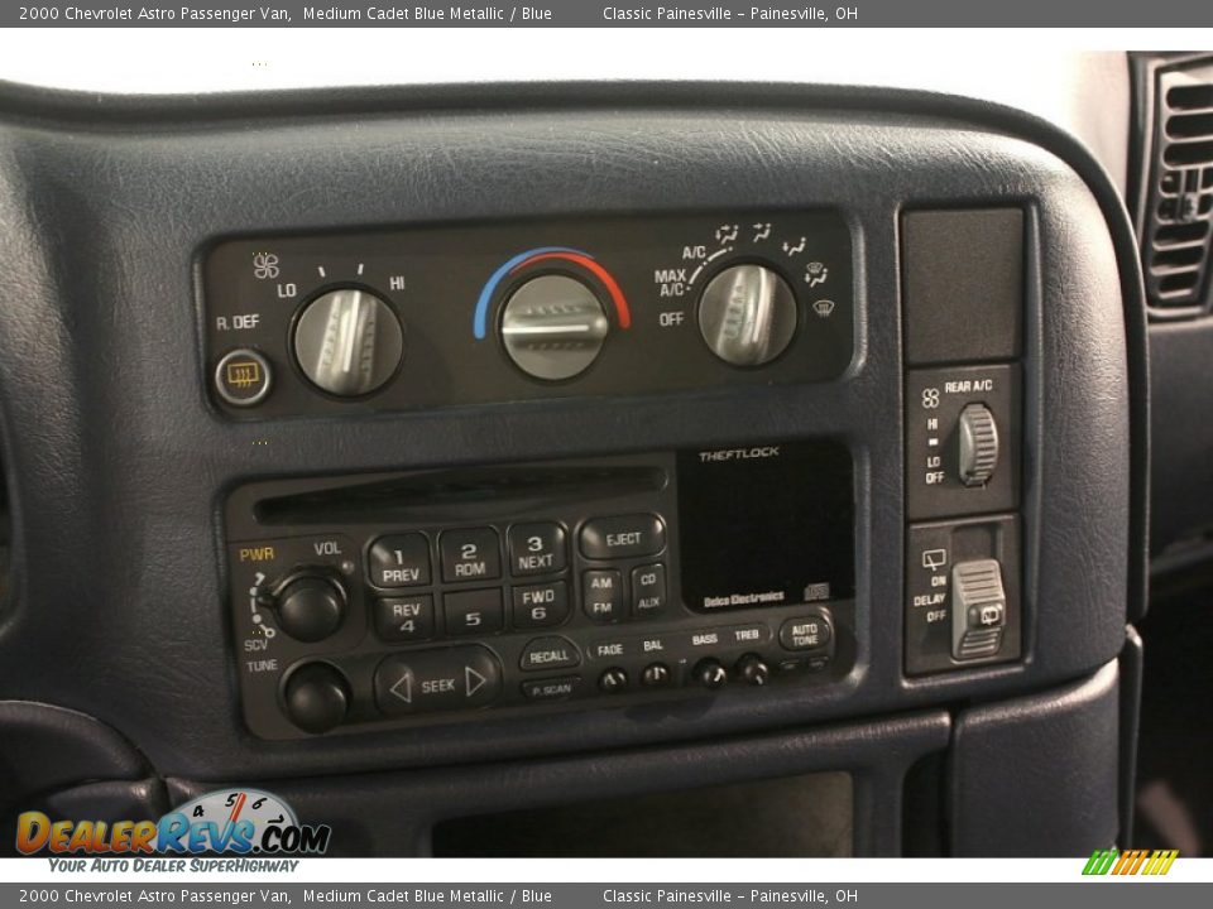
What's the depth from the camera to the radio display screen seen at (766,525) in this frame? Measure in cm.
Close to 54.1 cm.

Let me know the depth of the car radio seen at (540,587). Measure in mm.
It's roughly 524 mm from the lens.

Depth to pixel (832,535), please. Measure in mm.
I'd say 545 mm.

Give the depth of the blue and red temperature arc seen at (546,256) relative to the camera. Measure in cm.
I'd say 51.1 cm.

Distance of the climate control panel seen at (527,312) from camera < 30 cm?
No

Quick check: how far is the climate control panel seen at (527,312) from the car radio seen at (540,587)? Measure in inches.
They're about 3.5 in apart.

